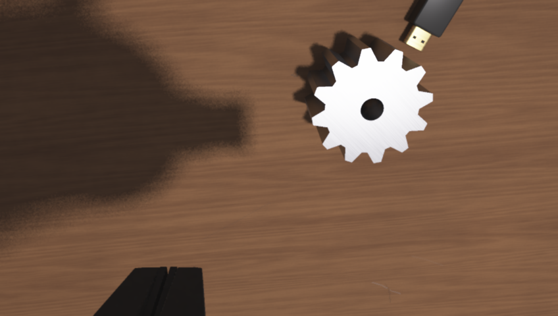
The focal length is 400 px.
Q1. Please report the distance between the lens and pixel (87, 160). Give it in inches.
A1. 6.5 inches, roughly.

Q2. what is distance of the gear at (360, 84) to the camera
Give it in inches.
A2. It's about 5.2 inches away.

Q3. the camera and pixel (251, 228) more than 4 inches apart?
A3. yes

